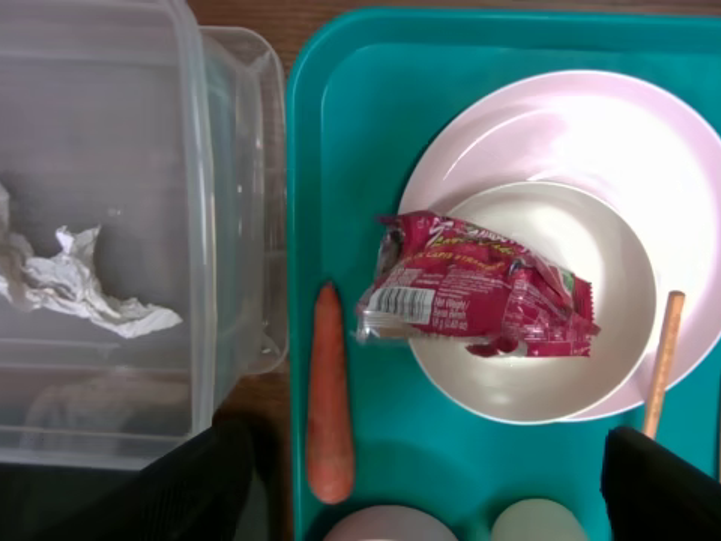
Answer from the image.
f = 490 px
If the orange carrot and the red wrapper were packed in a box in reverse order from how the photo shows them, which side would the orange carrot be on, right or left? Right.
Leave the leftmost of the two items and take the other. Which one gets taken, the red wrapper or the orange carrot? The red wrapper.
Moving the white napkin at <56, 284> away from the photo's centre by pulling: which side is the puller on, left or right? Left.
